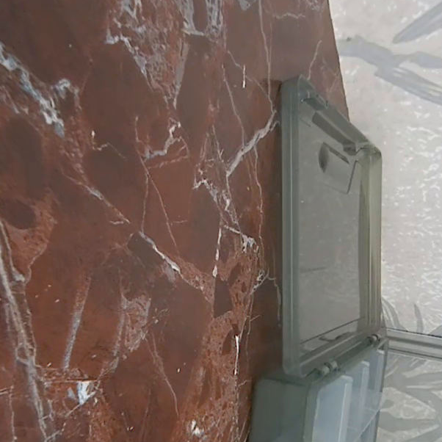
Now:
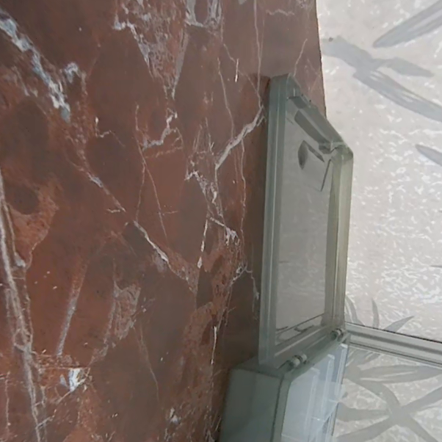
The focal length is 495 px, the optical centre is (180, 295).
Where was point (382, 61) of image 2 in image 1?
[403, 56]
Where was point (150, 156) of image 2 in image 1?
[154, 166]
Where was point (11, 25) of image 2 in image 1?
out of view
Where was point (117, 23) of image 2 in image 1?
[109, 37]
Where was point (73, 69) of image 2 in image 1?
[64, 85]
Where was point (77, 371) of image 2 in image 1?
[86, 384]
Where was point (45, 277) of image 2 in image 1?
[46, 291]
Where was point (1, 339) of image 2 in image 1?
[2, 353]
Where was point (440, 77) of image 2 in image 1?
out of view
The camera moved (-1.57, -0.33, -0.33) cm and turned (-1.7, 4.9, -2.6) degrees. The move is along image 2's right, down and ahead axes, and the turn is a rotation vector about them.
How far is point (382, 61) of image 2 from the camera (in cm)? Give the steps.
Same point in image 1: (403, 56)
Lens distortion: small, but non-square pixels can throw off triangulation
Depth ≈ 49.0 cm
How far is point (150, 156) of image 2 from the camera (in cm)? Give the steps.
Same point in image 1: (154, 166)
Lens distortion: small, but non-square pixels can throw off triangulation
Depth ≈ 23.8 cm
